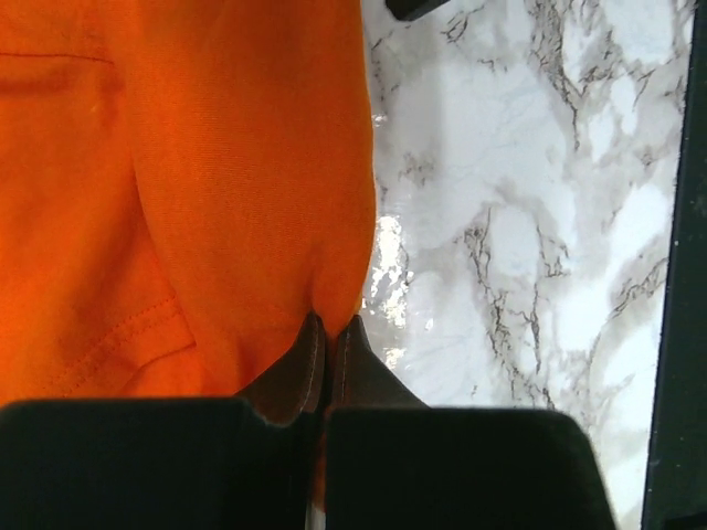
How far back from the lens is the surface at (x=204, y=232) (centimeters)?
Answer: Around 14.5 centimeters.
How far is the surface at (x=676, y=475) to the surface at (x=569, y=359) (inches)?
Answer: I'd say 4.5 inches.
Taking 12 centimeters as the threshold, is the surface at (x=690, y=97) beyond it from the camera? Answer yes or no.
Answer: yes
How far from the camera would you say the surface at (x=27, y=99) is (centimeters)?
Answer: I'd estimate 14.3 centimeters.
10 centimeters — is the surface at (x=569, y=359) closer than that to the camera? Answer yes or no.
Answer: no
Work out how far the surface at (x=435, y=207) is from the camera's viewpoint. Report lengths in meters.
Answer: 0.195 meters.
